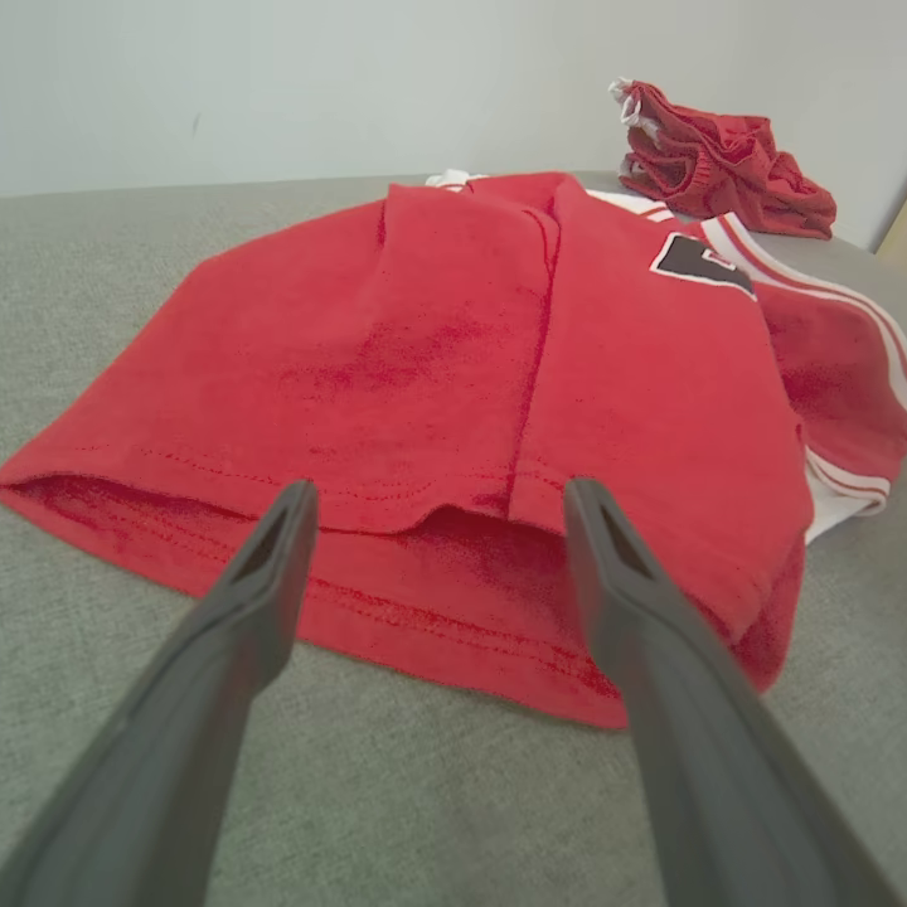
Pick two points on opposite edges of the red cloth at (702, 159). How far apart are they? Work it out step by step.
Actual size ≈ 16.3 cm
Endpoints: (627, 137), (831, 197)
Apparent size = sqrt((831 - 627)^2 + (197 - 137)^2) = 213 px
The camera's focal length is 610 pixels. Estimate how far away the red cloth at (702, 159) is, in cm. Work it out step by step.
Depth = focal length * actual size / apparent size = 610 * 16.3 / 213 = 46.7 cm
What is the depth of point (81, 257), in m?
0.26
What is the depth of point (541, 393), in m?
0.19
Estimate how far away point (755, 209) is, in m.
0.44
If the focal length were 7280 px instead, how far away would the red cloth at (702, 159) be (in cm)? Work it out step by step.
Depth = focal length * actual size / apparent size = 7280 * 16.3 / 213 = 557.1 cm
